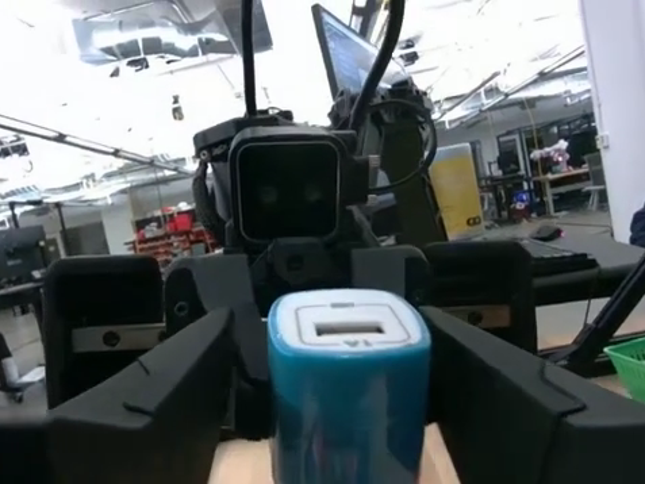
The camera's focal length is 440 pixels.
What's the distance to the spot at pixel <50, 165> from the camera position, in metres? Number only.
4.30
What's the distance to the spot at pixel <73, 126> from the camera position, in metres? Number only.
3.96
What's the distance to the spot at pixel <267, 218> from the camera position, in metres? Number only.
0.19
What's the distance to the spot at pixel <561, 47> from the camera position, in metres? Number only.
4.55
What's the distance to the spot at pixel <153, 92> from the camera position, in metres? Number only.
4.27
